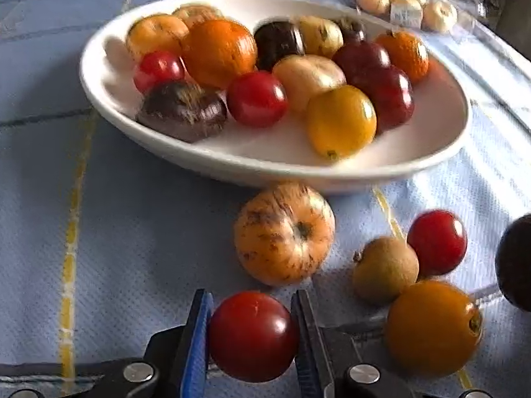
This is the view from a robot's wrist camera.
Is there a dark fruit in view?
yes

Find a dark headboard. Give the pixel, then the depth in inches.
not in this picture

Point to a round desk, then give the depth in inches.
can't see any round desk

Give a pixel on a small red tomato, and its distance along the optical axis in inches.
(x=436, y=241), 6.1 in

